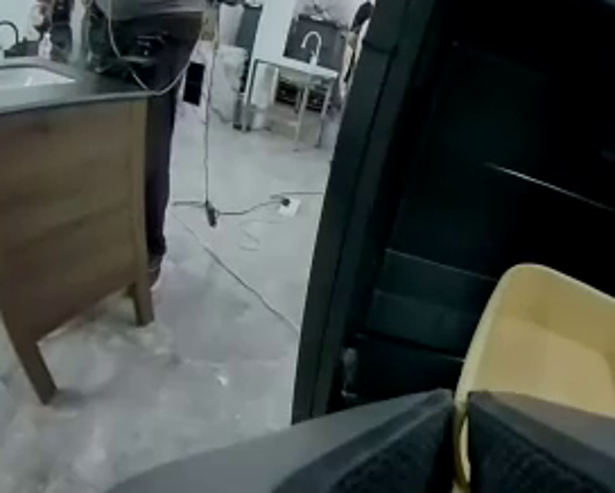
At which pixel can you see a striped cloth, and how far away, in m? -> Not visible
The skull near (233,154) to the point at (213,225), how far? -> Not visible
Can you tell how far the point at (168,283) is from the camera? -> About 1.48 m
Is a yellow container visible? (yes/no) -> Yes
Figure out whether the point at (265,243) or the point at (500,338) is nearer the camera. -> The point at (500,338)
